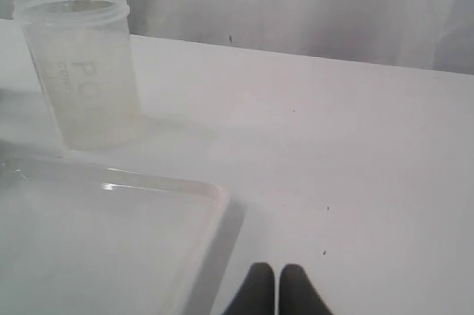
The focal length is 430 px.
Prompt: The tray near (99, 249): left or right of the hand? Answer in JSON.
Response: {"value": "left"}

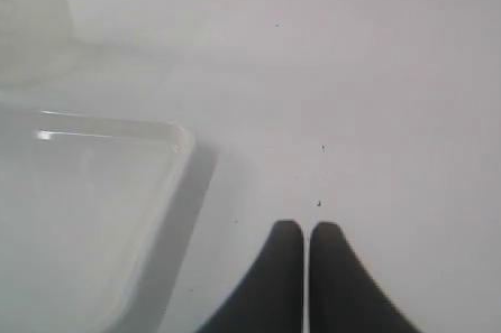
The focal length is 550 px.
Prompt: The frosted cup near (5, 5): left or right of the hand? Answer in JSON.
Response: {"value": "left"}

